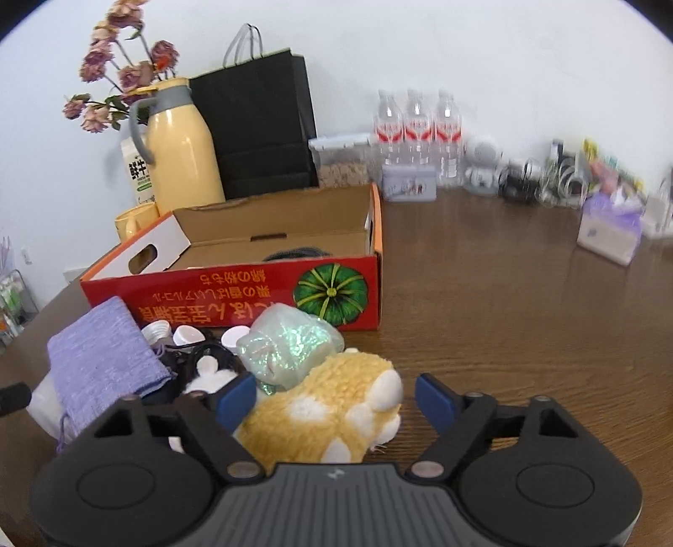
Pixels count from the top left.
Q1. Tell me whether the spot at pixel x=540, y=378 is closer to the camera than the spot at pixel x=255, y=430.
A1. no

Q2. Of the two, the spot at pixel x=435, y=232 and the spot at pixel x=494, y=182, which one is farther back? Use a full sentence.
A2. Checking the spot at pixel x=435, y=232 against the spot at pixel x=494, y=182, the farther from the camera turns out to be the spot at pixel x=494, y=182.

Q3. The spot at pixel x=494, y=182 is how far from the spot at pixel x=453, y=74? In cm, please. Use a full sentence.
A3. The direct distance between the spot at pixel x=453, y=74 and the spot at pixel x=494, y=182 works out to 26.3cm.

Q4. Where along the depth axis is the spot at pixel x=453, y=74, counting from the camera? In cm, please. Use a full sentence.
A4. In this image, the depth of the spot at pixel x=453, y=74 is roughly 51.3cm.

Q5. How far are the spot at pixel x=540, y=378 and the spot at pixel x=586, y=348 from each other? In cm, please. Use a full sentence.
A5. distance from the spot at pixel x=540, y=378 to the spot at pixel x=586, y=348 is roughly 6.9cm

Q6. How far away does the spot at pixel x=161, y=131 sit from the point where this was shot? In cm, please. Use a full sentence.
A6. The distance between the lens and the spot at pixel x=161, y=131 is 43.5cm.

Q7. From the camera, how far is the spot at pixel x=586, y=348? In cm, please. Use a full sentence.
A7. The range from the camera to the spot at pixel x=586, y=348 is 21.1cm.

